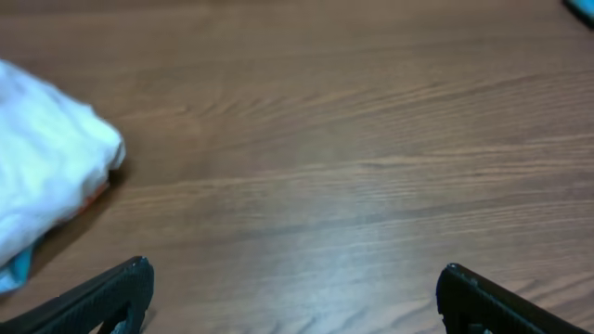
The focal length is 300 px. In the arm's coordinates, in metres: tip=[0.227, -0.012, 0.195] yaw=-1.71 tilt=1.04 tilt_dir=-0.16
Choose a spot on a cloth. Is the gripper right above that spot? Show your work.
Cloth: pixel (62, 148)
Going straight down, the gripper lands at: (289, 332)
Gap right in the image ≈ -0.209 m
Gap up in the image ≈ 0.137 m
Image right, in the arm's axes = (cos(yaw), sin(yaw)) = (cos(-1.71), sin(-1.71)) = (-0.139, -0.990)
Image up, in the arm's axes = (-sin(yaw), cos(yaw)) = (0.990, -0.139)
Move = gap right · image right + gap up · image up = -0.209 · (-0.139, -0.990) + 0.137 · (0.990, -0.139) = (0.165, 0.188) m
Target = tip + move = (0.227, -0.012) + (0.165, 0.188) = (0.392, 0.176) m
Length of the move = √(0.165² + 0.188²) = 0.250 m
Lined up (within 0.02 m)? 0.250 ≥ 0.02, so no
